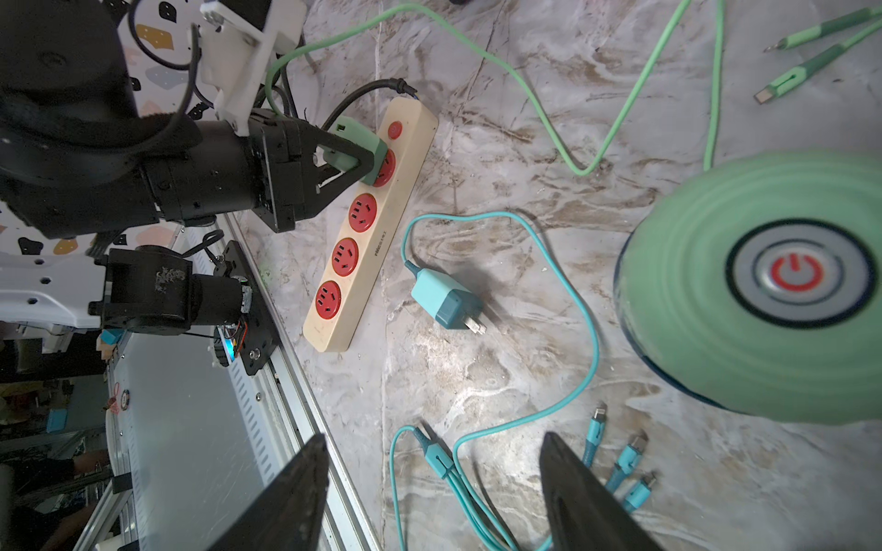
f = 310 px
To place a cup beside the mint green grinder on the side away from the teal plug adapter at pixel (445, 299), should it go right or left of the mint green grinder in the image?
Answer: Right.
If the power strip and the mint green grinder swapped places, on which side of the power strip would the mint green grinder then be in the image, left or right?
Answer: Left.
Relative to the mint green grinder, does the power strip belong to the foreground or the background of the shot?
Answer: The background.
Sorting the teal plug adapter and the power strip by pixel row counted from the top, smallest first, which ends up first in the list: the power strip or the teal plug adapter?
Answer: The power strip.
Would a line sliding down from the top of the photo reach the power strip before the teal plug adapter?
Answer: Yes.
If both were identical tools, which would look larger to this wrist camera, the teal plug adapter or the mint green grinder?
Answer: The mint green grinder.
